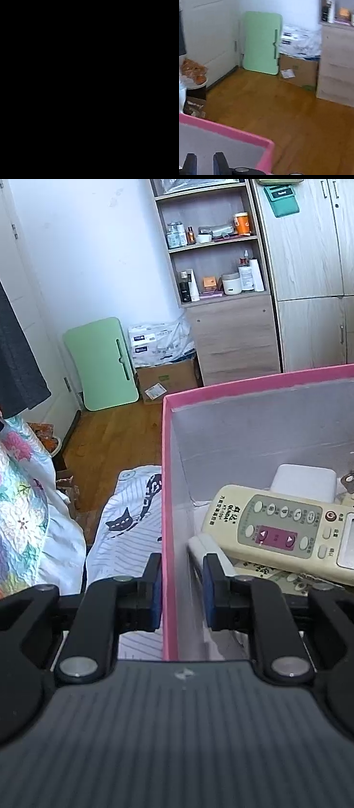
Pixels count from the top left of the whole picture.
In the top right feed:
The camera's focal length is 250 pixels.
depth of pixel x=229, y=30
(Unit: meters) about 2.3 m
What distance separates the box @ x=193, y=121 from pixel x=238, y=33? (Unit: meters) about 2.2 m
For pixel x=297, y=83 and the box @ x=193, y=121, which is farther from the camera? pixel x=297, y=83
